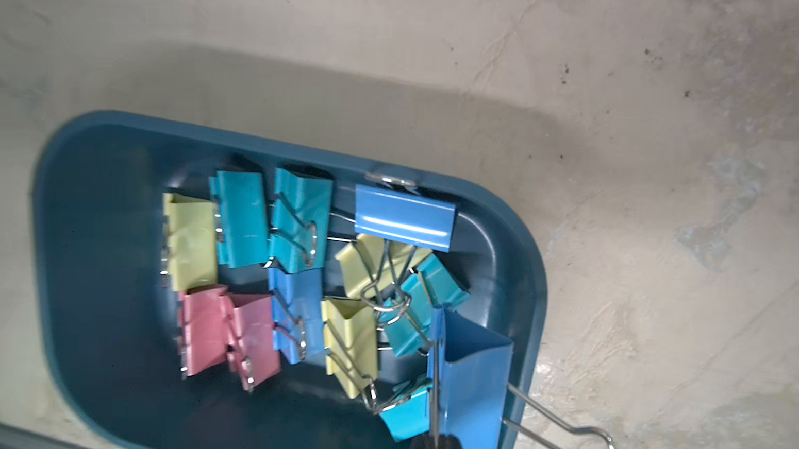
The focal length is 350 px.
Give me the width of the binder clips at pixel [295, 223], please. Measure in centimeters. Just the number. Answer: 3.3
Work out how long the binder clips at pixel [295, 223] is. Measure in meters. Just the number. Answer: 0.052
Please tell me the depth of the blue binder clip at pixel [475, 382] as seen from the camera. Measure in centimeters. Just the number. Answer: 12.1
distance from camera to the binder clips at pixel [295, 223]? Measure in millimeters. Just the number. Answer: 195
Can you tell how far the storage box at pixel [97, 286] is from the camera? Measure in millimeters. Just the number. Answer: 197
